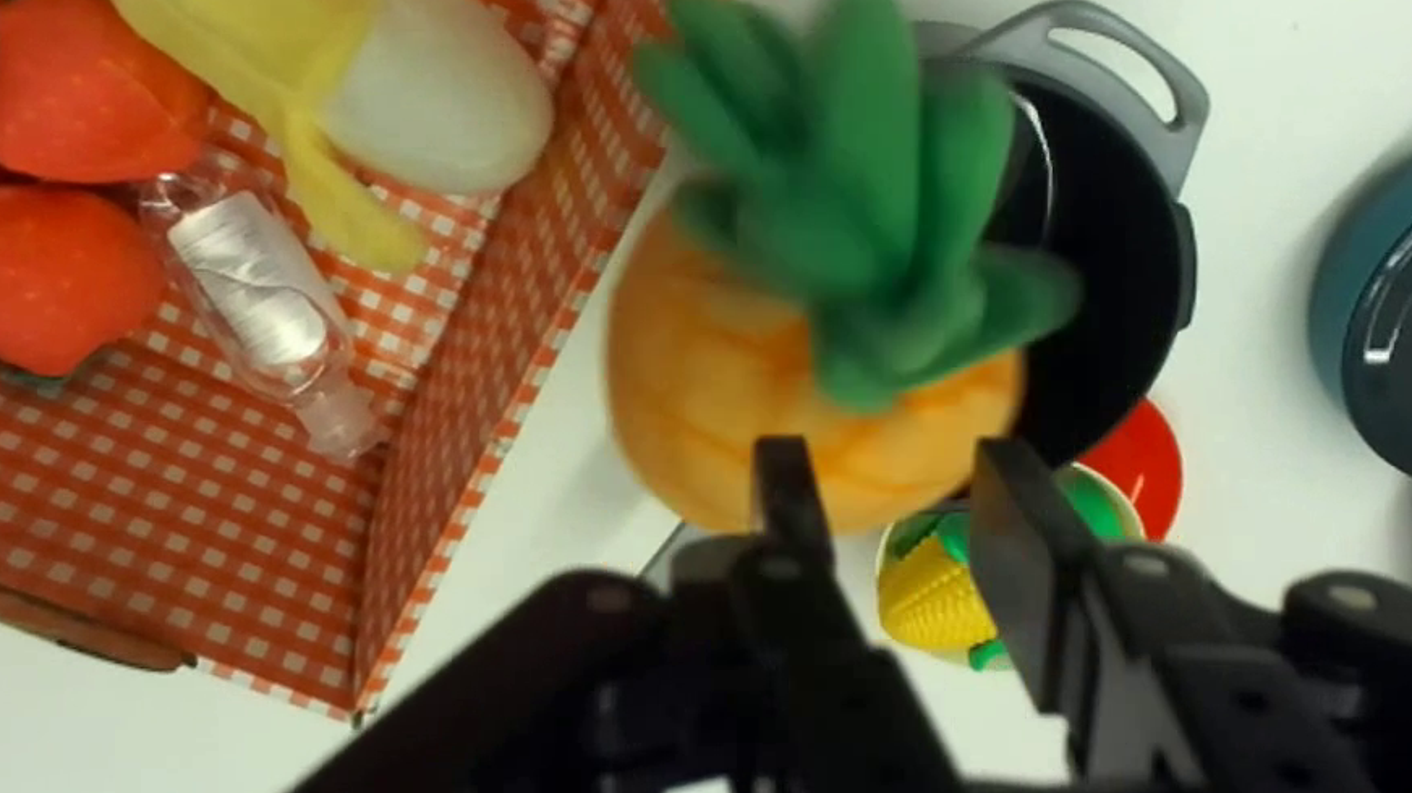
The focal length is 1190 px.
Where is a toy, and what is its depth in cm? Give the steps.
Position in the image: (94, 106)
Edges: (87, 181), (110, 3)
Size in pixels = sqrt((110 - 87)^2 + (181 - 3)^2) = 179 px
True size: about 4.6 cm
Distance = focal length * true size / size in pixels = 1190 * 4.6 / 179 = 30.6 cm
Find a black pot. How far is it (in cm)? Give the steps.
Position in the image: (1101, 159)
Edges: (1048, 4), (1141, 396)
Size in pixels = sqrt((1141 - 1048)^2 + (396 - 4)^2) = 403 px
True size: about 9.7 cm
Distance = focal length * true size / size in pixels = 1190 * 9.7 / 403 = 28.6 cm
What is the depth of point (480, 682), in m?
0.11
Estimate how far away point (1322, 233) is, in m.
0.36
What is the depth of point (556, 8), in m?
0.33
